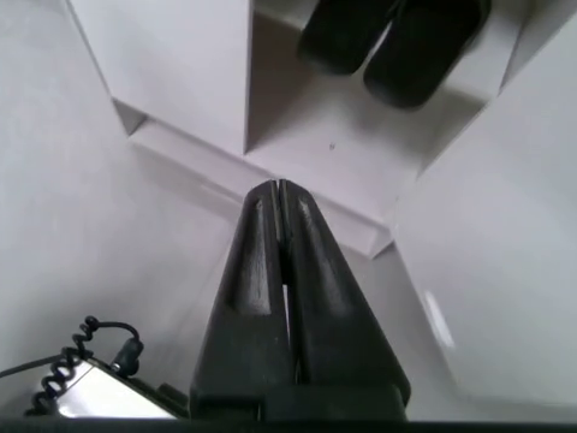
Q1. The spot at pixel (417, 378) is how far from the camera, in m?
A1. Roughly 0.650 metres.

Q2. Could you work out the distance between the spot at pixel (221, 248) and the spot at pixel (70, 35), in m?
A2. About 0.634 metres.

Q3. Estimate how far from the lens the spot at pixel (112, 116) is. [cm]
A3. Somewhere near 80.1 centimetres.

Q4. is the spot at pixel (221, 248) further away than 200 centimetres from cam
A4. Nope

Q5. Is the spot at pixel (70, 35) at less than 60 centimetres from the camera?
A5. Nope

